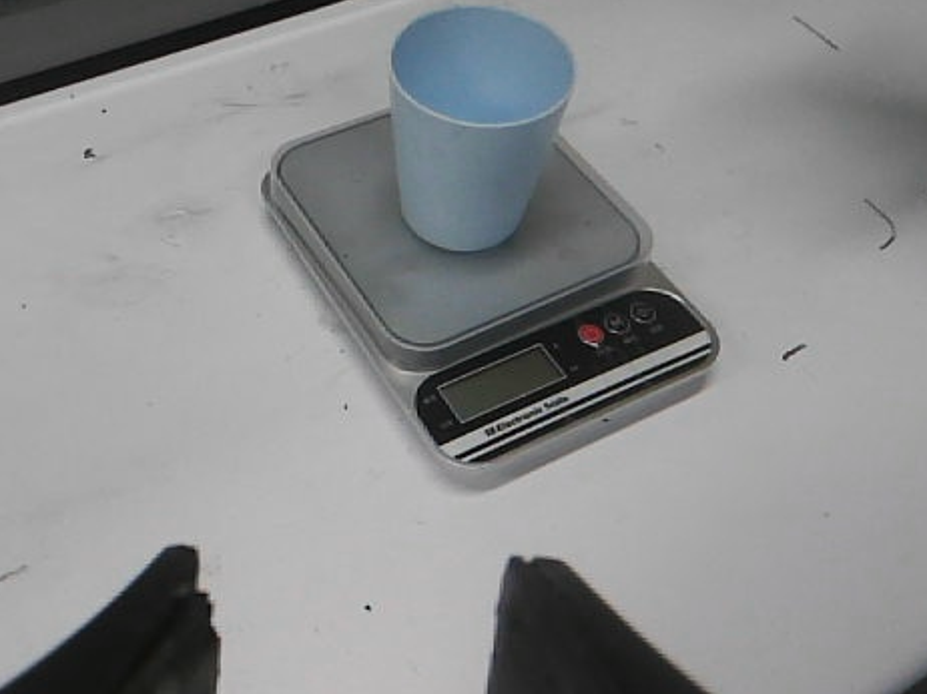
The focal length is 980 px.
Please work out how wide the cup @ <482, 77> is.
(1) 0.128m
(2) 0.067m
2
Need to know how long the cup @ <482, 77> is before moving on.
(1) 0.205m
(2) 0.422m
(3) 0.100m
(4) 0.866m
3
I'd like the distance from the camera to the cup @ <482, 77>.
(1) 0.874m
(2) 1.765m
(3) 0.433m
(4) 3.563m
3
